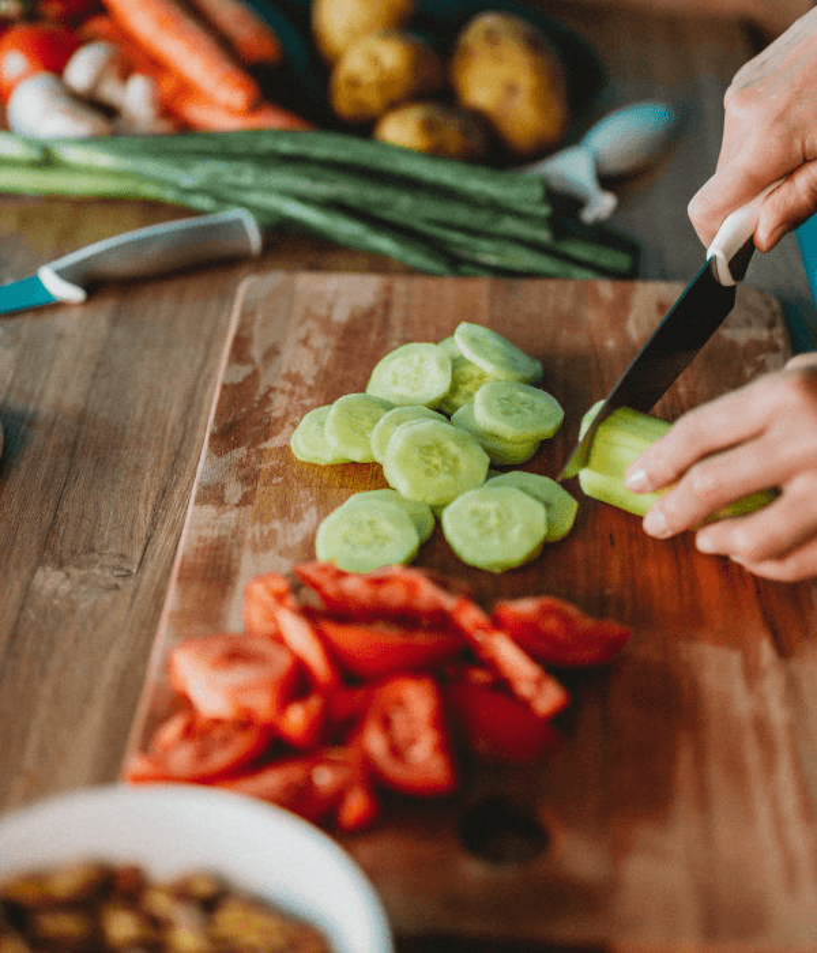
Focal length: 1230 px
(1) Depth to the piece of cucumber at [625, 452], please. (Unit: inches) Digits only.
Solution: 19.9
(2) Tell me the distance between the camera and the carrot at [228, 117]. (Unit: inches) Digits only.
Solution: 28.7
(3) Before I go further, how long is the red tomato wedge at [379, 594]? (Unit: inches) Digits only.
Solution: 2.4
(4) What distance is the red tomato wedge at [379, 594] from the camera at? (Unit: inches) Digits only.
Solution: 18.3
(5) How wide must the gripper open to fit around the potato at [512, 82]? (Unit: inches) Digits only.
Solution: 2.4
